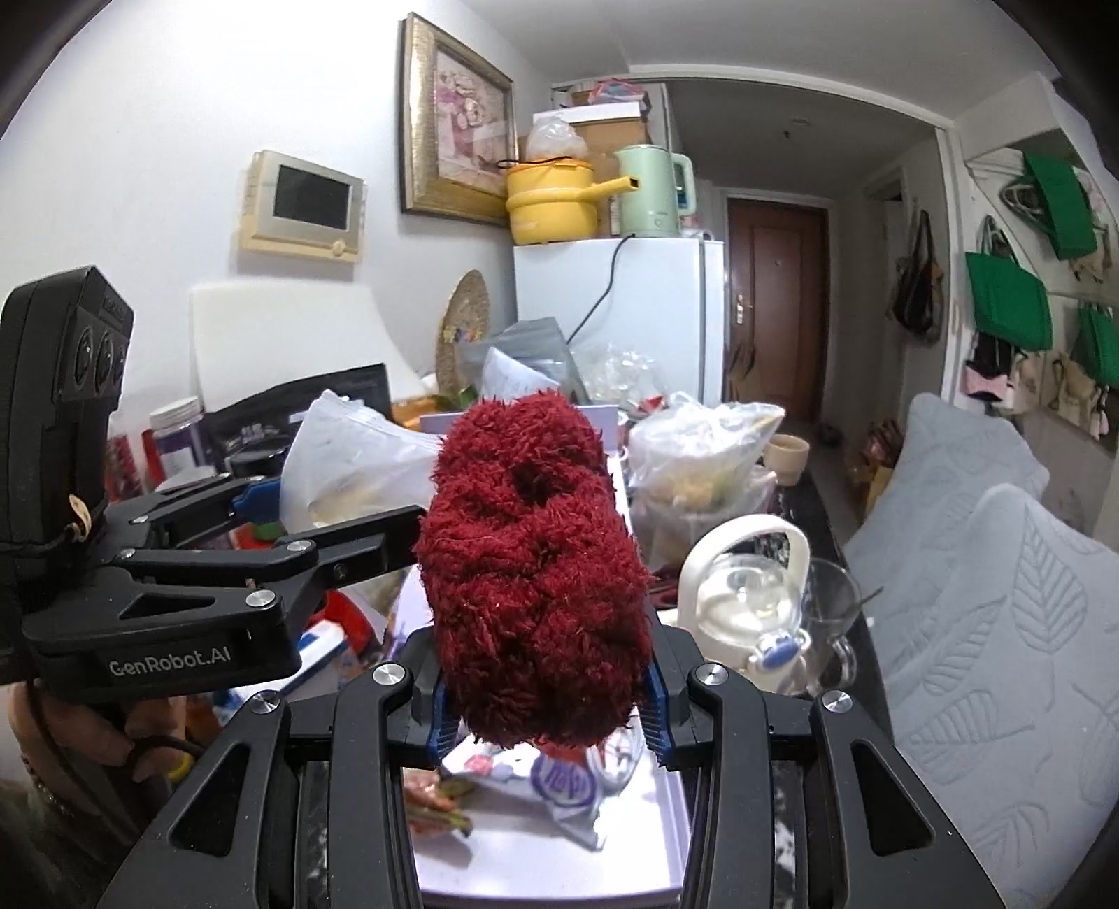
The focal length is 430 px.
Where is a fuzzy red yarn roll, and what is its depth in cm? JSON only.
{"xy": [533, 575], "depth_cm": 7.8}
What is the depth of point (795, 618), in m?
0.224
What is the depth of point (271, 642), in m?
0.071
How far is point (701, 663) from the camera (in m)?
0.080
